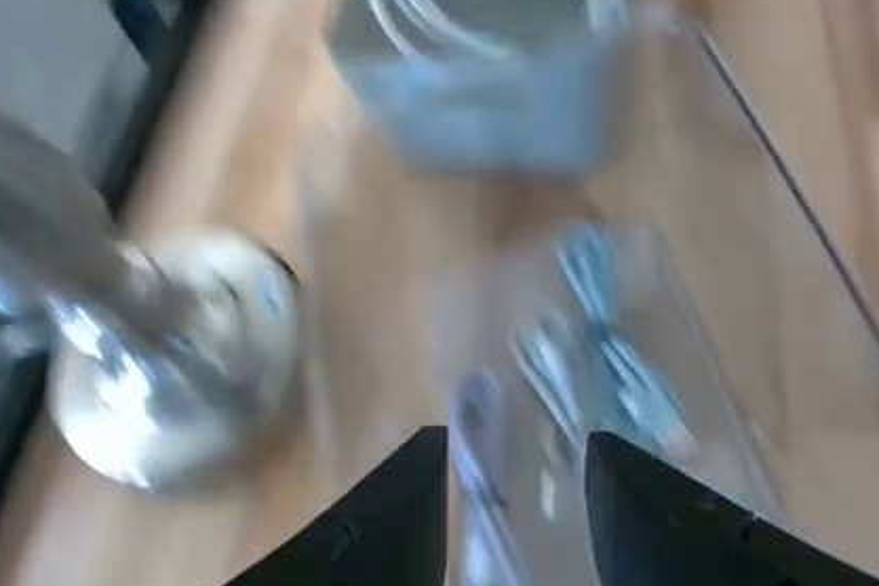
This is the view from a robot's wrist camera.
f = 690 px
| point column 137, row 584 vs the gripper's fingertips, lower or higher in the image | lower |
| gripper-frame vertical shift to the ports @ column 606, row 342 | down by 46mm |
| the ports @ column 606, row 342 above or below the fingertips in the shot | above |
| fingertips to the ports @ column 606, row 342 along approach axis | 178mm |
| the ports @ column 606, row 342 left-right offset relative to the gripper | right by 54mm |
